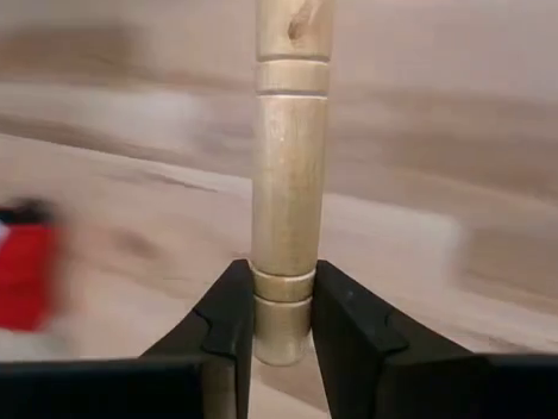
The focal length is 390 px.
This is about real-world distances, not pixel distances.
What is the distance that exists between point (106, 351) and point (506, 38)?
1.168 ft

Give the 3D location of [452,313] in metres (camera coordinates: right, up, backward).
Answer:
(0.082, -0.050, -0.190)

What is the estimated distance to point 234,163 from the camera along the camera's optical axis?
22.7cm

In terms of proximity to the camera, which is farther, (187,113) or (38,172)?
(38,172)

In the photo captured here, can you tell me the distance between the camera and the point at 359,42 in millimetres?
183

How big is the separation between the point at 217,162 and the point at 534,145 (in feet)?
0.516

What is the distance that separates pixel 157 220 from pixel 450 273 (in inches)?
7.26

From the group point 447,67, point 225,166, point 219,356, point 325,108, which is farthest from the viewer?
point 225,166

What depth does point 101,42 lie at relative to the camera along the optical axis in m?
0.252

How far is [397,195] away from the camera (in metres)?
0.190

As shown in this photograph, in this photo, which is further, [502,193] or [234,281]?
[502,193]

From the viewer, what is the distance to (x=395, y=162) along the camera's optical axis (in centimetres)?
18.7

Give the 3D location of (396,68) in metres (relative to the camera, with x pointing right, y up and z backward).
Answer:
(0.053, 0.064, -0.178)

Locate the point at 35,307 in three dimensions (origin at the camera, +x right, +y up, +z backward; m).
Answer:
(-0.218, -0.088, -0.326)

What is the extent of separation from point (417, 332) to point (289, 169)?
0.039m

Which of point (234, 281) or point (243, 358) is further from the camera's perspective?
point (234, 281)

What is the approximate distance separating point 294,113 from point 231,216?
0.163m

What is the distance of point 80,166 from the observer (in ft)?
0.951

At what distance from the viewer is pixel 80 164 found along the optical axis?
0.290 metres

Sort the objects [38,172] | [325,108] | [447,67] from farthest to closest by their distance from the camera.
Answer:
[38,172], [447,67], [325,108]

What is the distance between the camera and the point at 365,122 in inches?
7.44

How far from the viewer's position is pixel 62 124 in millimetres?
288

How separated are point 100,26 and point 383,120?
0.198m
